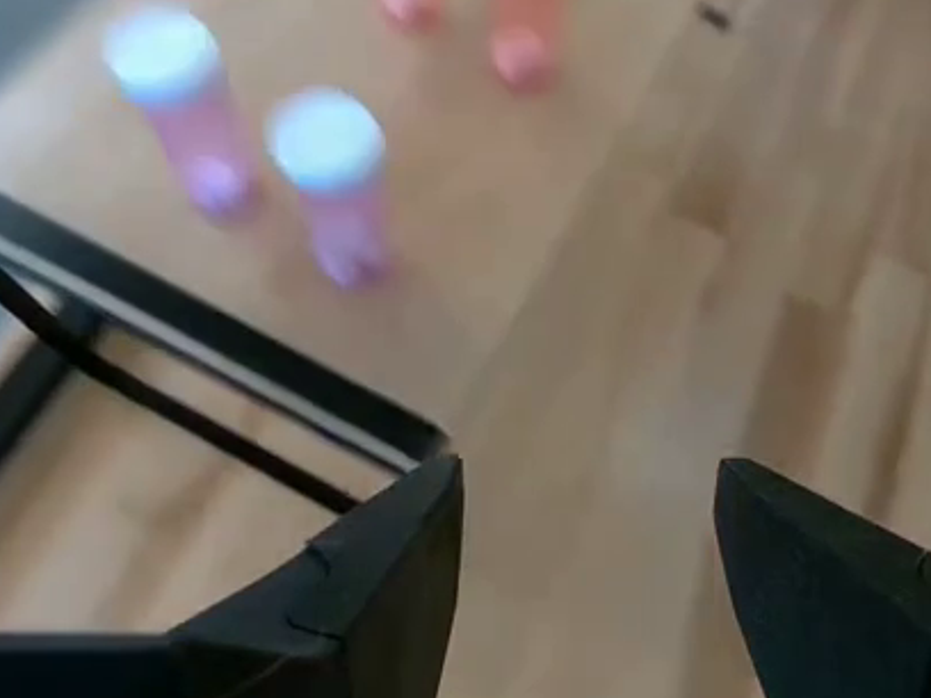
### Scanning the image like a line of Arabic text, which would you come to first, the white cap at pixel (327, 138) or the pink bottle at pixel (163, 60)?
The white cap

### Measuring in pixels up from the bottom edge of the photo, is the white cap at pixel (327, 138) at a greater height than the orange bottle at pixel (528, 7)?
No

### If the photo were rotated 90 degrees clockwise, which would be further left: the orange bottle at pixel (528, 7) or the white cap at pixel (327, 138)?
The white cap

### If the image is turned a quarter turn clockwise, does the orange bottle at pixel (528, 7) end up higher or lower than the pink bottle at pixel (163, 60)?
Lower

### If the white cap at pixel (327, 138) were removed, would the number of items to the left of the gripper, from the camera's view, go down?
Yes

